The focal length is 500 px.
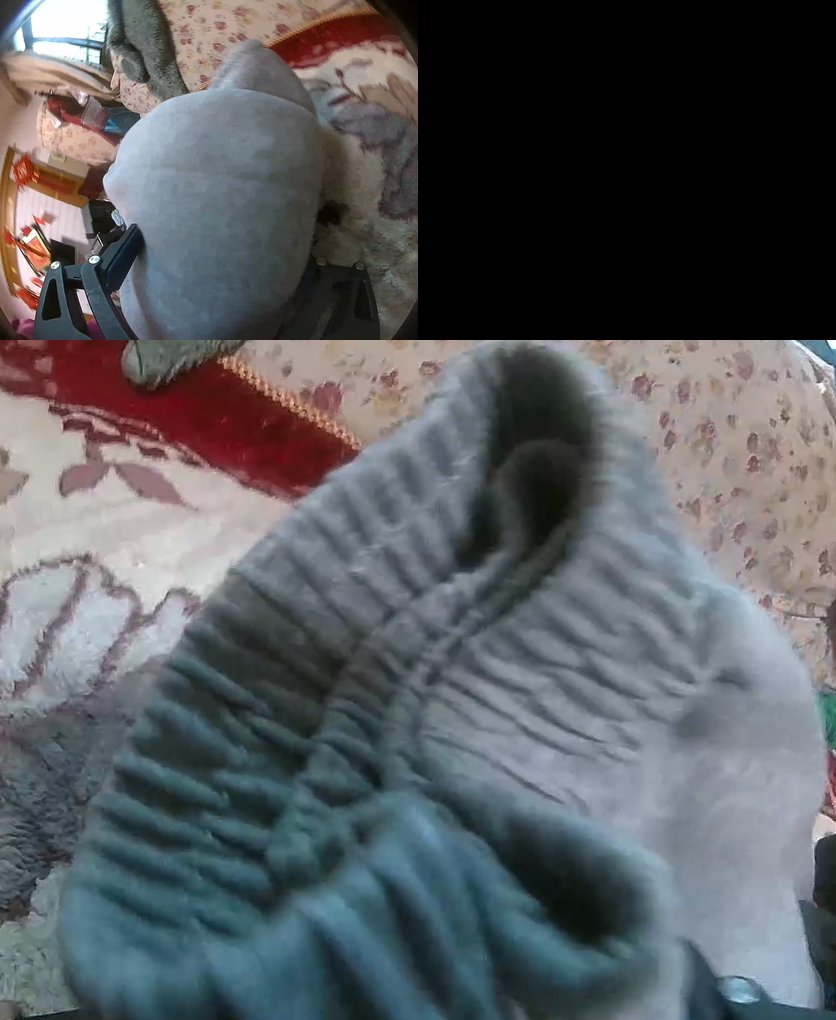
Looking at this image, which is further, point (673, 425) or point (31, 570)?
point (673, 425)

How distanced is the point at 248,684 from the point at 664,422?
1.789 feet

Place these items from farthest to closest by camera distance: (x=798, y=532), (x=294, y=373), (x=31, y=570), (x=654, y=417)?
(x=798, y=532), (x=654, y=417), (x=294, y=373), (x=31, y=570)

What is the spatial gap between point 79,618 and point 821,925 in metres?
0.291

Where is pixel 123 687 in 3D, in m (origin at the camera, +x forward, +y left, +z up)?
(0.136, 0.091, 0.000)

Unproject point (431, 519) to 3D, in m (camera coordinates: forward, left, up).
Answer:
(0.079, -0.002, 0.027)

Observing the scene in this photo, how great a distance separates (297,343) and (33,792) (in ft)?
1.197

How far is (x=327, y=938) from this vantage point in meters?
0.056

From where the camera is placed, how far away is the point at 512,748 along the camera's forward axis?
0.071m

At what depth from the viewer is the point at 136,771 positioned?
0.072 metres

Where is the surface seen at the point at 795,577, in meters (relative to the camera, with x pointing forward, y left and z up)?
(0.602, -0.582, 0.185)

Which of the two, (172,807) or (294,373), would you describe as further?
(294,373)

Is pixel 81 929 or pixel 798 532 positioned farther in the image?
pixel 798 532

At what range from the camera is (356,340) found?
332 millimetres

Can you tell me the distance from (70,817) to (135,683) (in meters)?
0.049

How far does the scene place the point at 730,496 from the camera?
0.510 m

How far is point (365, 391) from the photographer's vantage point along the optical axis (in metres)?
0.350

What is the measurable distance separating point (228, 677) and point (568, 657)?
2.07 inches

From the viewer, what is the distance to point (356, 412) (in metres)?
0.354

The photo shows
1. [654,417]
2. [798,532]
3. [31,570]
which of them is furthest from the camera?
[798,532]

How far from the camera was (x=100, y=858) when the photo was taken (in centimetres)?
6.7

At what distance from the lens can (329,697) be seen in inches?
3.02
